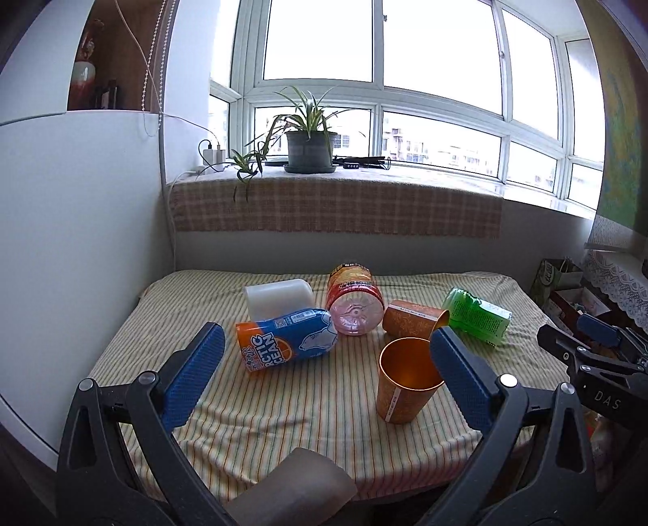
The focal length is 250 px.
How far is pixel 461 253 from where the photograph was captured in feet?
2.052

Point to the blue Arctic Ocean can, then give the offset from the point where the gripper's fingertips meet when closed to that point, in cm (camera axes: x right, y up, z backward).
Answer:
[288,344], offset (-4.3, -6.9, -15.1)

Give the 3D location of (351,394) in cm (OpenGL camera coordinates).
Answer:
(3.2, -16.4, -26.4)

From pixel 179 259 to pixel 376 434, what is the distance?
639 mm

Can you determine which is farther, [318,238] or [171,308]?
[318,238]

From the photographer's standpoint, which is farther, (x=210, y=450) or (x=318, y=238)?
(x=318, y=238)

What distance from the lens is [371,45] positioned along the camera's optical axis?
96.2 centimetres

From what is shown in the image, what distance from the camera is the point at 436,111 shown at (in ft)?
3.626

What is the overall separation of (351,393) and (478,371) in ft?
0.769

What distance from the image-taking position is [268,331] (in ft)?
0.923

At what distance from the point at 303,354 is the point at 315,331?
0.111 feet

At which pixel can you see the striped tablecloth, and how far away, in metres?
(284, 404), 0.247 metres

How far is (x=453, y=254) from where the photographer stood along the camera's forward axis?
0.626m

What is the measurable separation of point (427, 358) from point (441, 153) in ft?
4.454

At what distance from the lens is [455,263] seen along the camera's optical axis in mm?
635

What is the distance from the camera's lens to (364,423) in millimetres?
227

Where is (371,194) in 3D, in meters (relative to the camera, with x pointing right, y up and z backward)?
(0.109, 0.146, -0.566)

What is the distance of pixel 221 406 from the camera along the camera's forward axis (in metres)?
0.233

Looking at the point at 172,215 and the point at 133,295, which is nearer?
the point at 133,295

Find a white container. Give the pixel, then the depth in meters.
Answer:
(280, 295), 0.342 meters
